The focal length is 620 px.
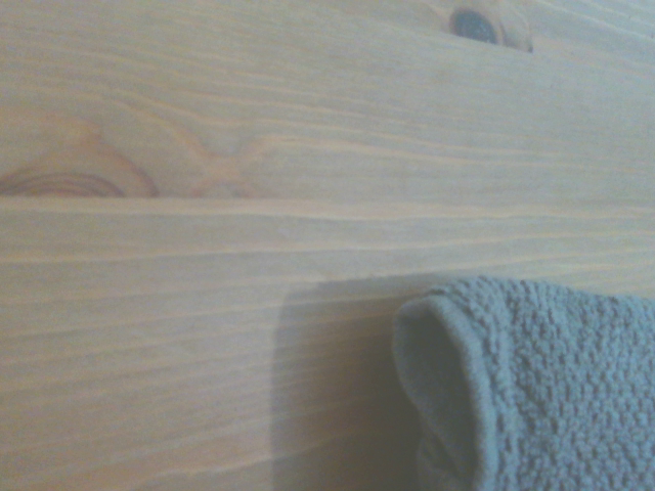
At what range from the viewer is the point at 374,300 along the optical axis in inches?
5.81

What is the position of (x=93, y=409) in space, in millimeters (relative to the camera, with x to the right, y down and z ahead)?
(-41, 29, 110)

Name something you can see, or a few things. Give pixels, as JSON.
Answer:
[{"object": "towel", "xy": [533, 377]}]

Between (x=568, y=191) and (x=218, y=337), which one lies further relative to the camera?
(x=568, y=191)

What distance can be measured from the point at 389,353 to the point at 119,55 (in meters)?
0.087

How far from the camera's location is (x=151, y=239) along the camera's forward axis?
0.394ft

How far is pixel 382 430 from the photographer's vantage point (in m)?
0.142

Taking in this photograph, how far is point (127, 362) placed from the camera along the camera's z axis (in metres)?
0.114

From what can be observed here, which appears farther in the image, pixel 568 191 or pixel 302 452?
pixel 568 191

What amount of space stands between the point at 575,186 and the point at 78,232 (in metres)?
0.153

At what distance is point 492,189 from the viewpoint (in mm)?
178

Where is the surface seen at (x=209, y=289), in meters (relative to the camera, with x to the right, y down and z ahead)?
(-0.024, 0.009, 0.125)

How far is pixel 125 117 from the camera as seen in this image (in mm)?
121

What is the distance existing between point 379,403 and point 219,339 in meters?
0.042

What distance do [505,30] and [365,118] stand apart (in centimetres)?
7.0

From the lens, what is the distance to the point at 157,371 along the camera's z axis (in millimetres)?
117

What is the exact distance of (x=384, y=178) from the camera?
0.512ft

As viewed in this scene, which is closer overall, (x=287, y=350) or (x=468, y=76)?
(x=287, y=350)
